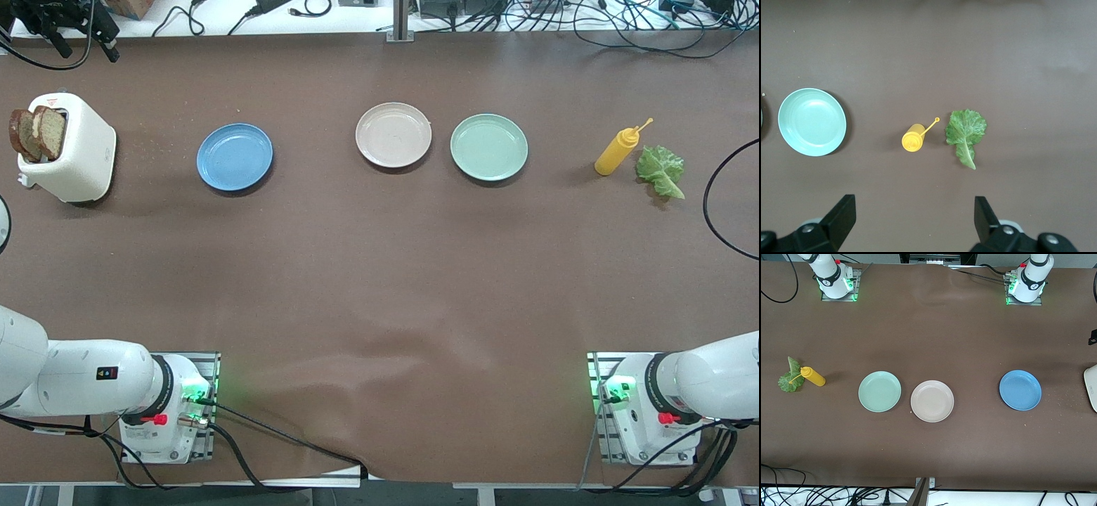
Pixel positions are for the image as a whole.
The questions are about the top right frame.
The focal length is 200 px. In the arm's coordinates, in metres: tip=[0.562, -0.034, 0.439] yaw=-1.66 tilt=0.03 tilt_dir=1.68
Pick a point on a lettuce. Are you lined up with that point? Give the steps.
Lettuce: pixel (966, 132)
Spot straight below the gripper: (929, 128)
Offset right in the image ≈ 0.102 m
Offset up in the image ≈ -0.006 m
Image right, in the arm's axes = (cos(yaw), sin(yaw)) = (cos(-1.66), sin(-1.66)) = (-0.089, -0.996)
Image up, in the arm's axes = (-sin(yaw), cos(yaw)) = (0.996, -0.089)
Move = offset right * image right + offset up * image up = 0.102 * (-0.089, -0.996) + (-0.006) * (0.996, -0.089) = (-0.015, -0.101) m
New position = tip + move = (0.562, -0.034) + (-0.015, -0.101) = (0.547, -0.135) m
Distance to move = sqrt((-0.015)^2 + (-0.101)^2) = 0.102 m
Lined up (within 0.02 m)? 0.102 >= 0.02, so no
